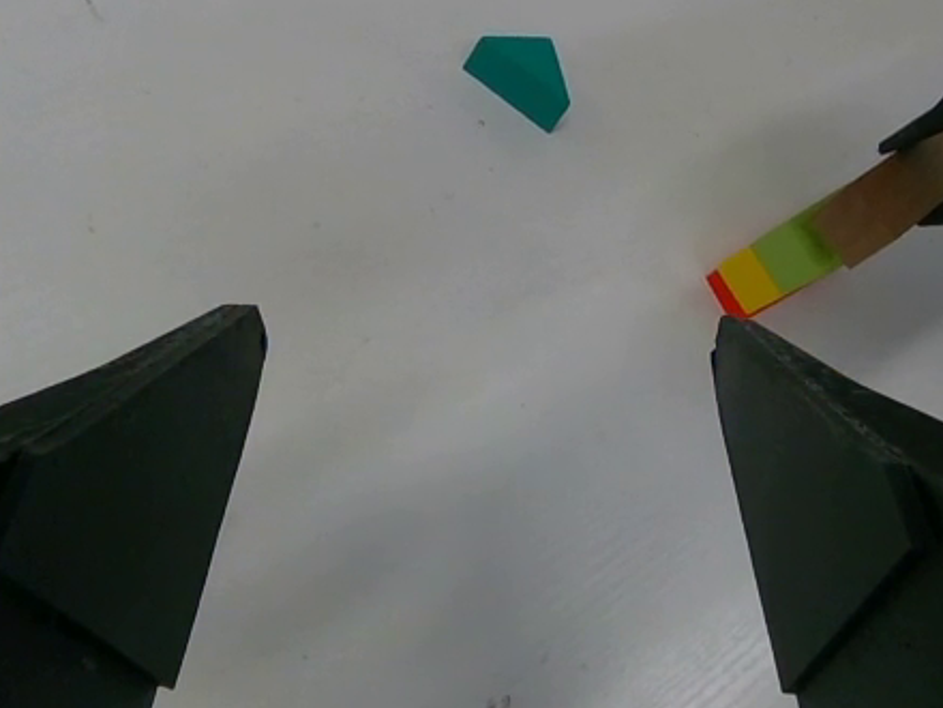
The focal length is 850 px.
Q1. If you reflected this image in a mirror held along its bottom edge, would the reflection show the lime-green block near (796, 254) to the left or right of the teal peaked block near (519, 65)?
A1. right

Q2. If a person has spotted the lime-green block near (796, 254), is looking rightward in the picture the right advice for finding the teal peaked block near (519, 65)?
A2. no

